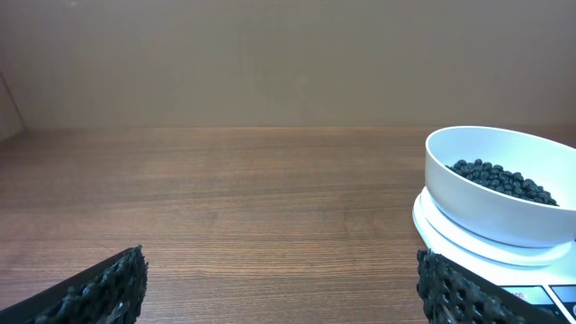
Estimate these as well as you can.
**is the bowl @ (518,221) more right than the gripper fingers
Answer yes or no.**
yes

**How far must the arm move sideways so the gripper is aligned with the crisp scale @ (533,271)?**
right: 23.0 centimeters

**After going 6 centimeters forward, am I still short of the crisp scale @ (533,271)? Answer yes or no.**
yes

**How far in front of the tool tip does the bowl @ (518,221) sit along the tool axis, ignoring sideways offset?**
~12.9 centimeters

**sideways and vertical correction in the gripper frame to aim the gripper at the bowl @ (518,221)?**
right: 19.6 centimeters / down: 8.1 centimeters

